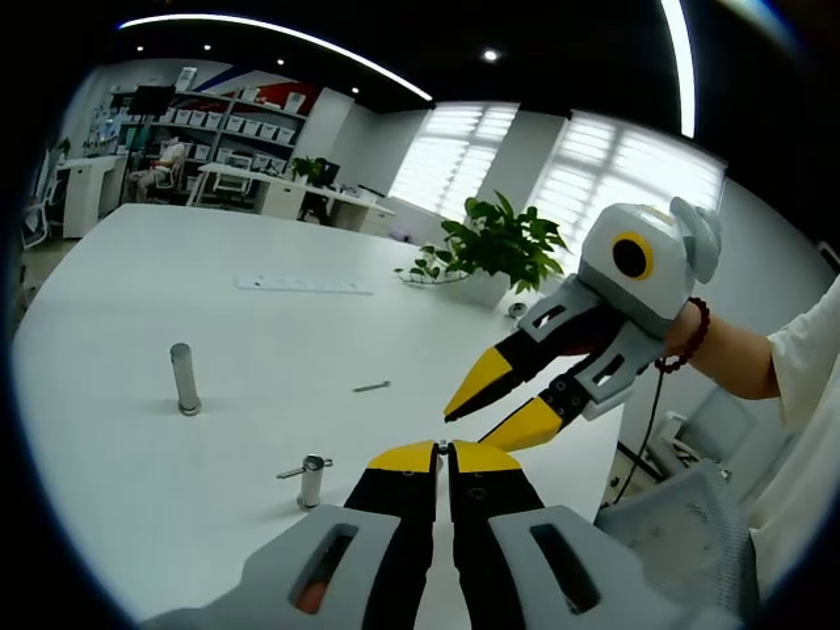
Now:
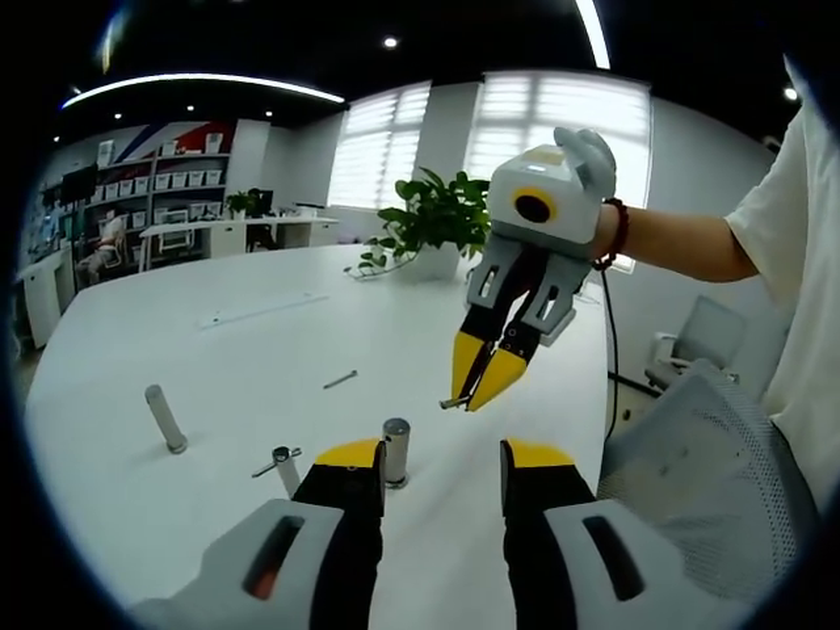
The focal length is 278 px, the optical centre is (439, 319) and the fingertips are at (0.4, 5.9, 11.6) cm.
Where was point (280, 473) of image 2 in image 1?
[303, 482]
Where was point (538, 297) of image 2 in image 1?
[601, 360]
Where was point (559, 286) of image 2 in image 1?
[626, 357]
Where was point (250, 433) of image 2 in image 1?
[270, 418]
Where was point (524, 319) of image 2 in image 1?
[577, 377]
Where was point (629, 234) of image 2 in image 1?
[703, 341]
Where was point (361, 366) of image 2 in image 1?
[394, 378]
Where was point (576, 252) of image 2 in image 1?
[653, 328]
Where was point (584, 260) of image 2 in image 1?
[659, 340]
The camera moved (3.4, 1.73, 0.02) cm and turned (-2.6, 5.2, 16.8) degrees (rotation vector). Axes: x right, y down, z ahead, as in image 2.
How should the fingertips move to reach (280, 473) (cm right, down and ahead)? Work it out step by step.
In image 1: (303, 482)
Lens distortion: too large to triangulate
Depth ~ 13.4 cm
Right of the camera ~ -10.0 cm
Down from the camera ~ 9.6 cm
Offset = (right, down, depth) - fingertips = (-10.0, 9.6, 13.4) - (0.4, 5.9, 11.6) = (-10.4, 3.7, 1.8) cm
Would the fingertips close on that exact spot? no
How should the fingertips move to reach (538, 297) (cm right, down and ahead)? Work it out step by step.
In image 1: (601, 360)
Lens distortion: too large to triangulate
Depth ~ 17.4 cm
Right of the camera ~ 6.5 cm
Down from the camera ~ -1.5 cm
Offset = (right, down, depth) - fingertips = (6.5, -1.5, 17.4) - (0.4, 5.9, 11.6) = (6.1, -7.4, 5.8) cm
Would the fingertips close on that exact spot? no
